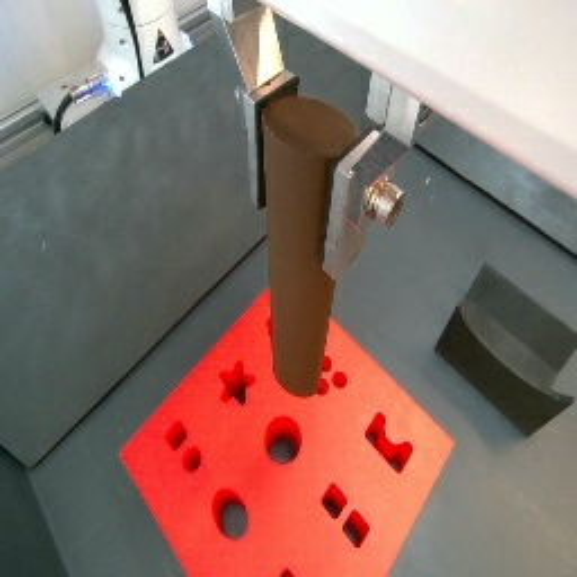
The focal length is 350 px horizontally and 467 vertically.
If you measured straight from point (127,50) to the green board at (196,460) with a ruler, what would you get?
not in this picture

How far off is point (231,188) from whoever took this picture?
about 47.6 centimetres

